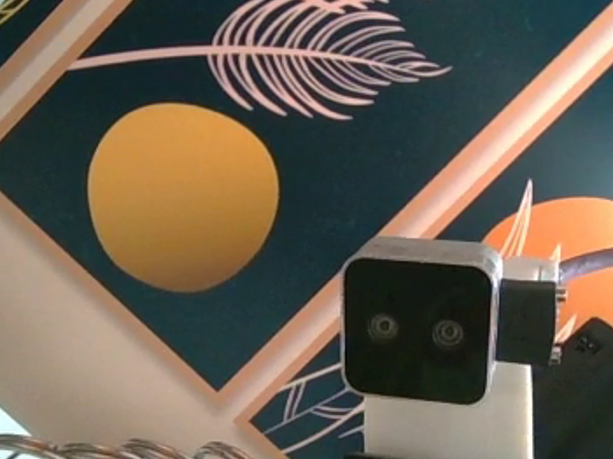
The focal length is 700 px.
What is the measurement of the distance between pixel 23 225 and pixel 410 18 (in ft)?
1.35

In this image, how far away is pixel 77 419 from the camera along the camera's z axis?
67.0 cm

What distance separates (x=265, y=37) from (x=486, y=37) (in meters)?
0.20

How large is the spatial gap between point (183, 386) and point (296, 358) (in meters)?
0.12

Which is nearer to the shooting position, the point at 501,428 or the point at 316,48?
the point at 501,428

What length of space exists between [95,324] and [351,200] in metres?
0.27

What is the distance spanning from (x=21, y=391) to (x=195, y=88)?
0.32 metres

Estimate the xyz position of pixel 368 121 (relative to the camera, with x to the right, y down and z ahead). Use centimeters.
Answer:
(6.0, -10.1, 66.1)

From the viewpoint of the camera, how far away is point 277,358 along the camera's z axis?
26.89 inches

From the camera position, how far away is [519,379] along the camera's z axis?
18.7cm

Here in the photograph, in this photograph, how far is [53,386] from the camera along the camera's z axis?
0.67m

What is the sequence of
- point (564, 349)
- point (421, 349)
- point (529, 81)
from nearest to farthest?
point (421, 349), point (564, 349), point (529, 81)

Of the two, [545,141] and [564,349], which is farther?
[545,141]

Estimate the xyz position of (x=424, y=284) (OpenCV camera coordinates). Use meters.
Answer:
(0.032, 0.015, 0.185)

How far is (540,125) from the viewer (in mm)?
653

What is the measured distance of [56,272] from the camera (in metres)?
0.68

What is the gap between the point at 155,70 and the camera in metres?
0.67

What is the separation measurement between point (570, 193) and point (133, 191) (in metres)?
0.42

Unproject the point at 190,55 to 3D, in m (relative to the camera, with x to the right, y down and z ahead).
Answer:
(-0.105, -0.159, 0.662)

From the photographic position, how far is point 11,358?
26.21 inches

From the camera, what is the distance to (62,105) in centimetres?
67.1

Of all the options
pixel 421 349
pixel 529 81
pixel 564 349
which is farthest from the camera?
pixel 529 81

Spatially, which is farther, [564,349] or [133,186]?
[133,186]
